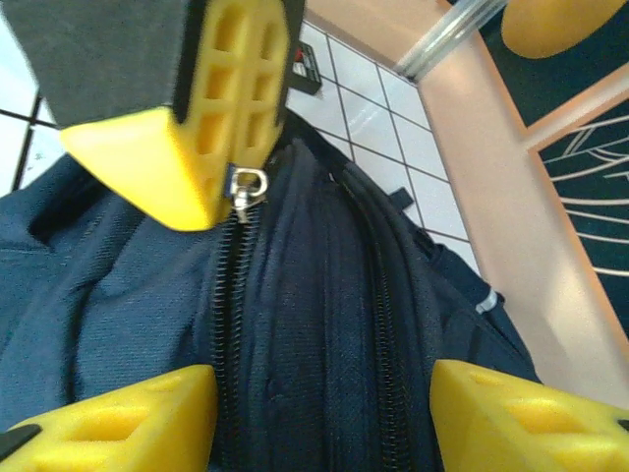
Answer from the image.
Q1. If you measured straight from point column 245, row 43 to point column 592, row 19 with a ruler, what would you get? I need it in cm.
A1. ~61.1 cm

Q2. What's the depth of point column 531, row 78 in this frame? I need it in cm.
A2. ~55.5 cm

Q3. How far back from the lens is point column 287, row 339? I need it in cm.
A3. ~10.3 cm

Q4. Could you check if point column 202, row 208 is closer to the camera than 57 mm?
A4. no

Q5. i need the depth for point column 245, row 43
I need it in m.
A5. ~0.094 m

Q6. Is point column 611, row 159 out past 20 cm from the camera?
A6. yes

